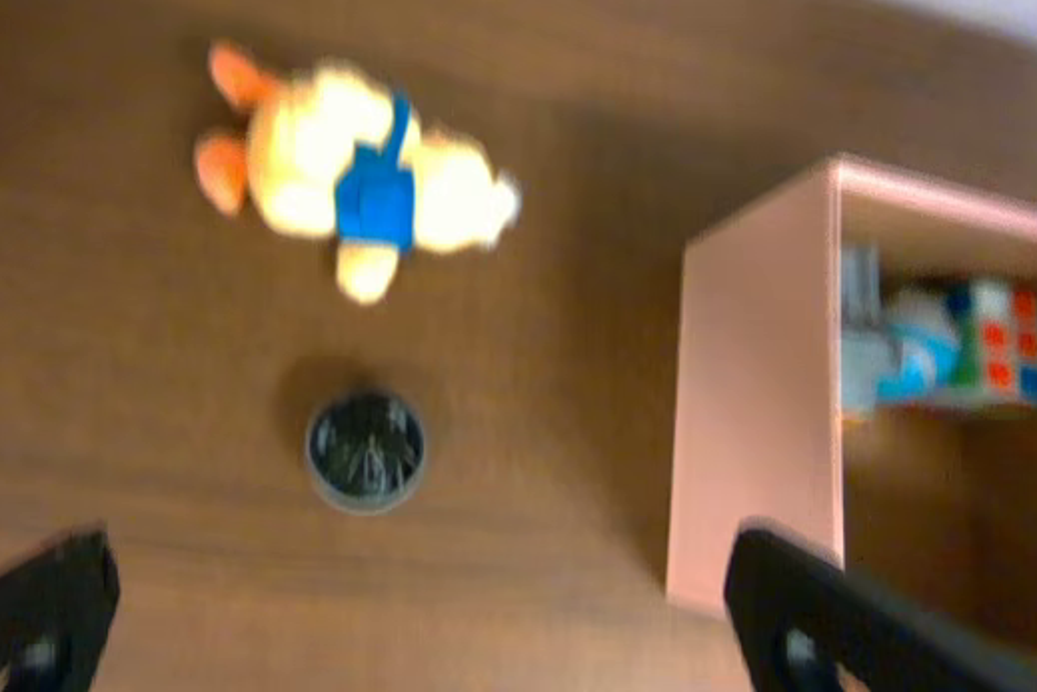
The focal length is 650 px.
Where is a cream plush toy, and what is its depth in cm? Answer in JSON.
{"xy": [364, 181], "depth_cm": 28.0}
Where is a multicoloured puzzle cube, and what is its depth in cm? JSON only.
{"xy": [1008, 315], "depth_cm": 32.6}
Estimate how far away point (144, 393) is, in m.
0.29
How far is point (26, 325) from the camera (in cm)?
28.8
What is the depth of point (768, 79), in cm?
41.2
